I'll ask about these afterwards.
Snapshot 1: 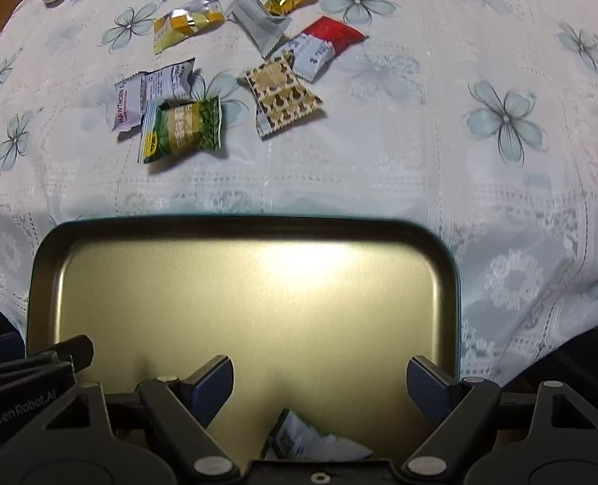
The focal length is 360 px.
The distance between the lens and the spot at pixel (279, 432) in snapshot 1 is 8.6 in.
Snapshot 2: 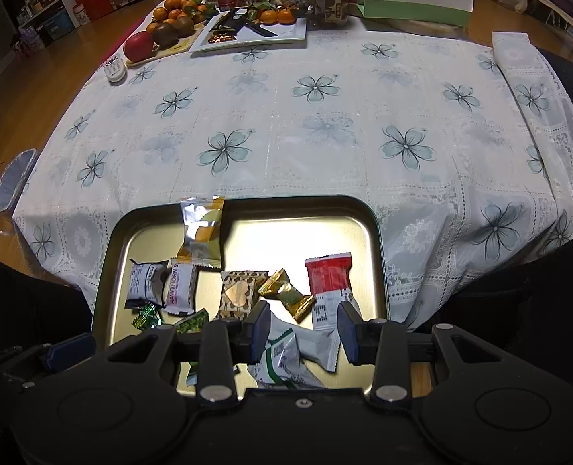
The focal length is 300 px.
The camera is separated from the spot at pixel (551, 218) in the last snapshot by 11.1 in.
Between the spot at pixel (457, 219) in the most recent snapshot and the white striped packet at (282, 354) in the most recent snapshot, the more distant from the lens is the spot at pixel (457, 219) in the most recent snapshot.
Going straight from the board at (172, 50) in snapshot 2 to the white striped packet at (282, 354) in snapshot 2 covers 27.7 in.
